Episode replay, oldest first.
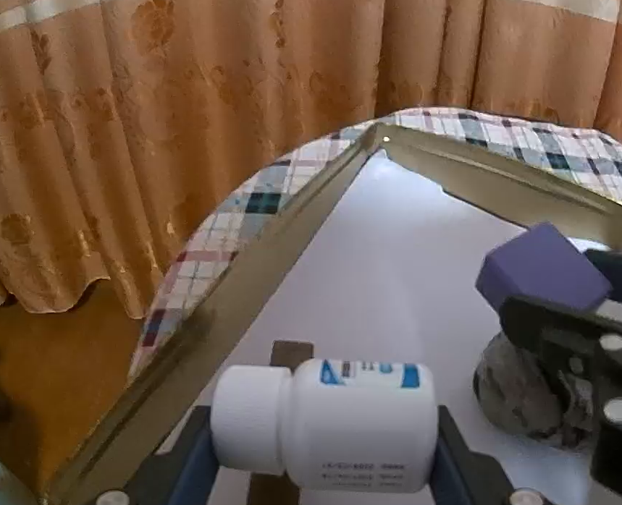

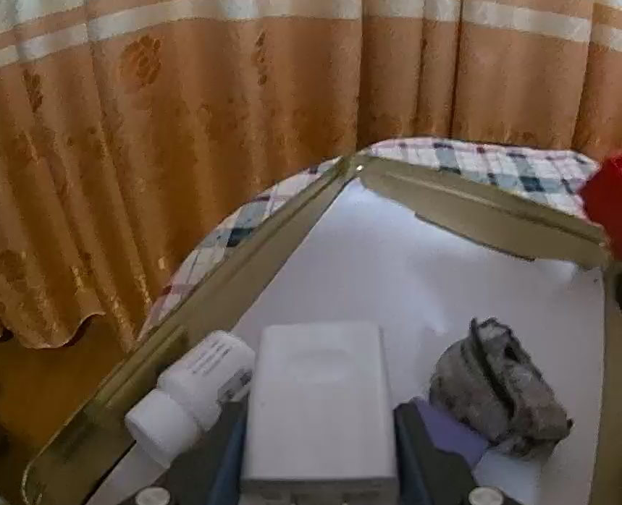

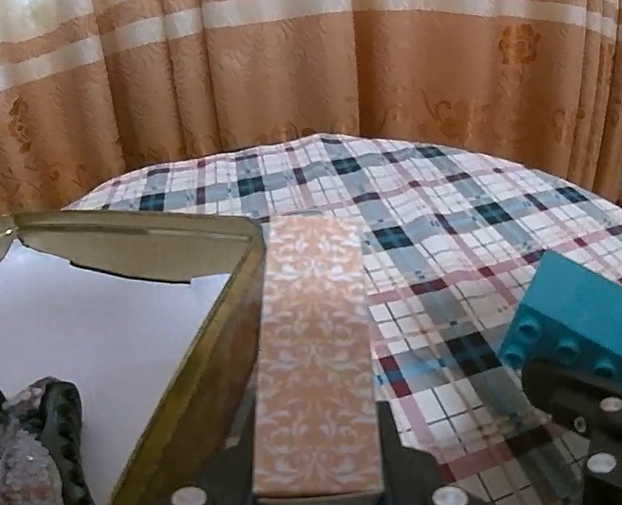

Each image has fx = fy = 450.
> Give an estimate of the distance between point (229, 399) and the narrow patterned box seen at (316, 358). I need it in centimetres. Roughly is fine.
around 9 cm
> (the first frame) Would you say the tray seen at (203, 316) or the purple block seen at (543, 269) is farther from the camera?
the tray
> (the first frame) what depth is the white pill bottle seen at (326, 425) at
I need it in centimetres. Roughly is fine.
around 10 cm
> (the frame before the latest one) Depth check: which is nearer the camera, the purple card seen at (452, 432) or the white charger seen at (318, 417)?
the white charger
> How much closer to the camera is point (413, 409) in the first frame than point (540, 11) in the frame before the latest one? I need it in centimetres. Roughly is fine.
38 cm
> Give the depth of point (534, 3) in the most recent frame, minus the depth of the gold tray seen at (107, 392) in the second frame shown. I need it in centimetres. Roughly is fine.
45 cm
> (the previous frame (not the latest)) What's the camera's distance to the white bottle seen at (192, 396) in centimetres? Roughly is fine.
around 16 cm
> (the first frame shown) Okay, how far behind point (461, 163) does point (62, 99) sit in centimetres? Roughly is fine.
around 32 cm
